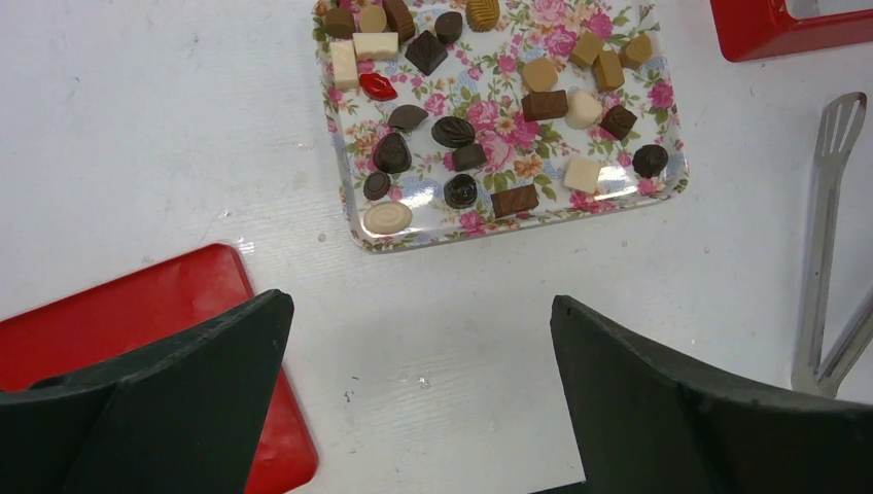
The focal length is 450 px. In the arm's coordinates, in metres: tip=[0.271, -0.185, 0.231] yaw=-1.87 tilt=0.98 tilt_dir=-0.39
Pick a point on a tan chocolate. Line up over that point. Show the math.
Tan chocolate: pixel (607, 66)
Going straight down, the gripper lands at: (396, 295)
Offset right in the image: about 0.176 m
Offset up in the image: about 0.194 m
Image right, in the arm's axes = (cos(yaw), sin(yaw)) = (cos(-1.87), sin(-1.87)) = (-0.295, -0.956)
Image up, in the arm's axes = (-sin(yaw), cos(yaw)) = (0.956, -0.295)
Move = offset right * image right + offset up * image up = 0.176 * (-0.295, -0.956) + 0.194 * (0.956, -0.295) = (0.134, -0.225) m
New position = tip + move = (0.271, -0.185) + (0.134, -0.225) = (0.405, -0.410) m
Distance to move = sqrt(0.134^2 + (-0.225)^2) = 0.262 m
Already lined up (within 0.02 m)? 0.262 >= 0.02, so no
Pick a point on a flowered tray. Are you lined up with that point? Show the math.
Flowered tray: pixel (470, 90)
Going straight down, the gripper lands at: (396, 295)
Offset right in the image: about 0.061 m
Offset up in the image: about 0.174 m
Image right, in the arm's axes = (cos(yaw), sin(yaw)) = (cos(-1.87), sin(-1.87)) = (-0.295, -0.956)
Image up, in the arm's axes = (-sin(yaw), cos(yaw)) = (0.956, -0.295)
Move = offset right * image right + offset up * image up = 0.061 * (-0.295, -0.956) + 0.174 * (0.956, -0.295) = (0.148, -0.110) m
New position = tip + move = (0.271, -0.185) + (0.148, -0.110) = (0.419, -0.295) m
Distance to move = sqrt(0.148^2 + (-0.110)^2) = 0.184 m
Lined up (within 0.02 m)? 0.184 >= 0.02, so no
